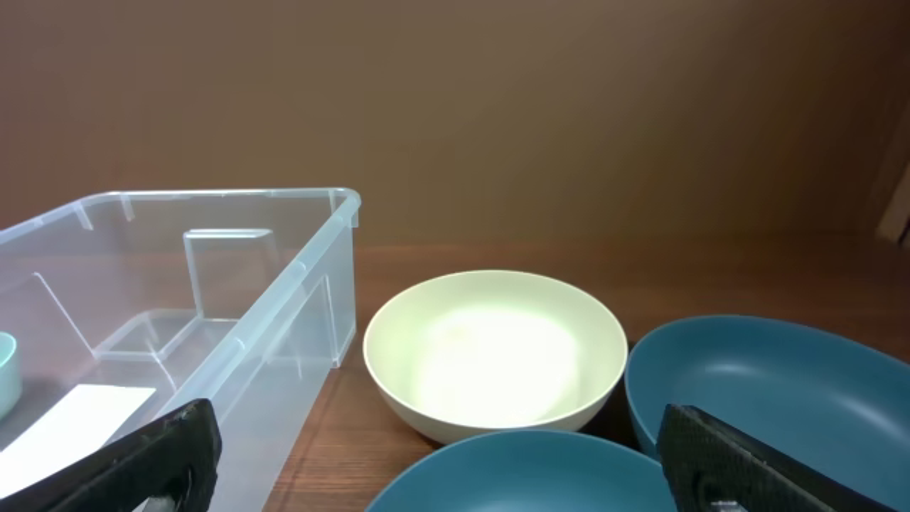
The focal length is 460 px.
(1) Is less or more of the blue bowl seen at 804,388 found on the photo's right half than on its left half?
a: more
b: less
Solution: a: more
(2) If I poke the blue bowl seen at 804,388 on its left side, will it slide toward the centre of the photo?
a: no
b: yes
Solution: a: no
